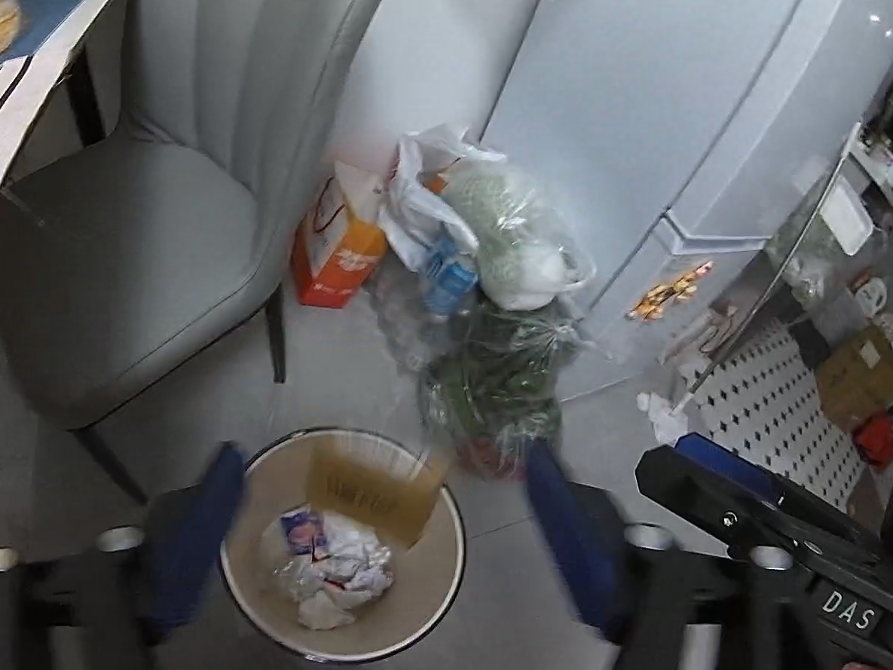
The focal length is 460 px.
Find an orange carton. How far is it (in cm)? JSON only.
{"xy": [338, 240], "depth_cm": 92.5}
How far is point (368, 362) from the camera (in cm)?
103.7
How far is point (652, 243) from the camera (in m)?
0.644
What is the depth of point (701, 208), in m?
0.547
